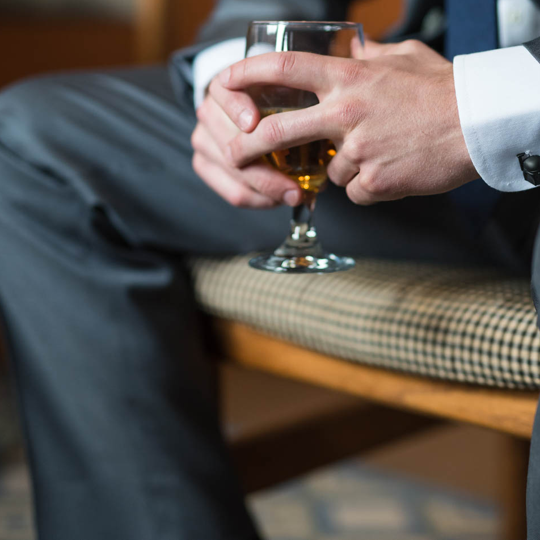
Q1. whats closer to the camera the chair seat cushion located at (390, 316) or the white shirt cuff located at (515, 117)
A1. The white shirt cuff.

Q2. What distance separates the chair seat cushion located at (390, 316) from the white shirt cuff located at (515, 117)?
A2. 20.5 centimeters.

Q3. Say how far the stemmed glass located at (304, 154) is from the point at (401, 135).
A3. 7.2 centimeters.

